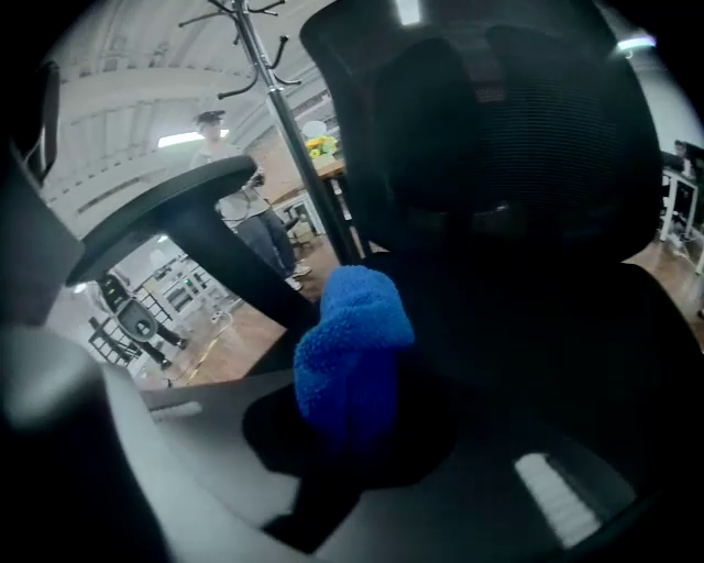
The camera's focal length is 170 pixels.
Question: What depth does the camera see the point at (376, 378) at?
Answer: 6.7 centimetres

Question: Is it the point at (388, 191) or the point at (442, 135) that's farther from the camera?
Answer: The point at (388, 191)

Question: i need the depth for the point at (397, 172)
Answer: 18.7 centimetres

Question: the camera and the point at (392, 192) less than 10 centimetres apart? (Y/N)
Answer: N

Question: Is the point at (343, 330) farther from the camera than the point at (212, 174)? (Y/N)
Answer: N

